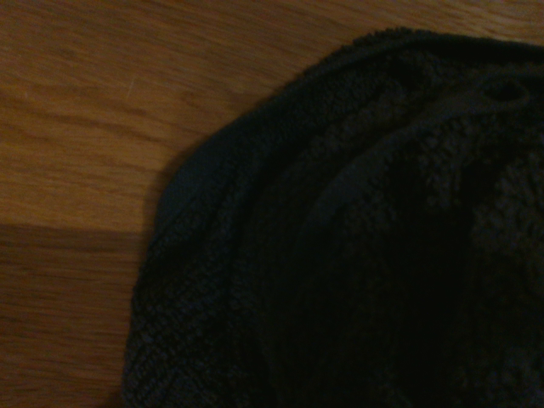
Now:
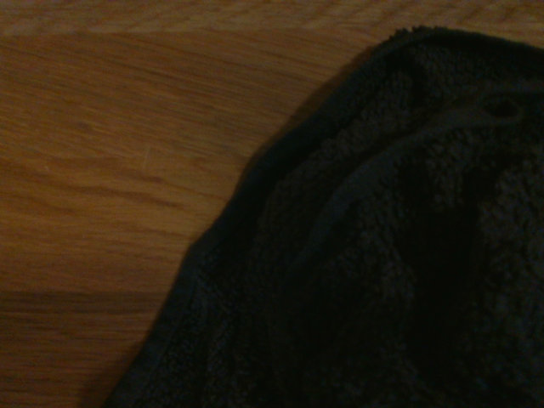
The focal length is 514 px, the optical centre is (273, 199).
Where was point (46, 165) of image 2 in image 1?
[25, 91]
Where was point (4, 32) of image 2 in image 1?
out of view
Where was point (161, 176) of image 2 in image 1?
[144, 109]
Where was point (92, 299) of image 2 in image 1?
[60, 234]
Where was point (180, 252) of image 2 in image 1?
[158, 191]
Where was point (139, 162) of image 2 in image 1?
[123, 93]
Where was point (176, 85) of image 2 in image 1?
[168, 14]
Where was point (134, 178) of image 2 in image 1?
[116, 109]
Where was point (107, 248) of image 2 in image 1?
[81, 182]
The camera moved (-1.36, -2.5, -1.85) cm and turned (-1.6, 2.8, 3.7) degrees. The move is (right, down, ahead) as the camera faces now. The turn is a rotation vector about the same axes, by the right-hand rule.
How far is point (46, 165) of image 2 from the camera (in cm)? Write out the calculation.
Match in image 1: (25, 91)
Lens distortion: small
Without the rotation = (25, 91) rotated by (1.6, -2.8, -3.7) degrees = (-16, 91)
Parallax in y = 91 - 165 = -74 px
Pixels from centre = 91 - 199 = -108 px
Depth = (focal length * move down - pixels from centre * move ahead) / parallax = (514 * (-2.5) - (-108) * (-1.85)) / (-74) = (-1285 - 199.8) / (-74) = -1484.8 / (-74) = 20.1 cm
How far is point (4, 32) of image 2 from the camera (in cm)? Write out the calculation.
Match in image 1: out of view, so can't triangulate
Depth ~ 21.2 cm
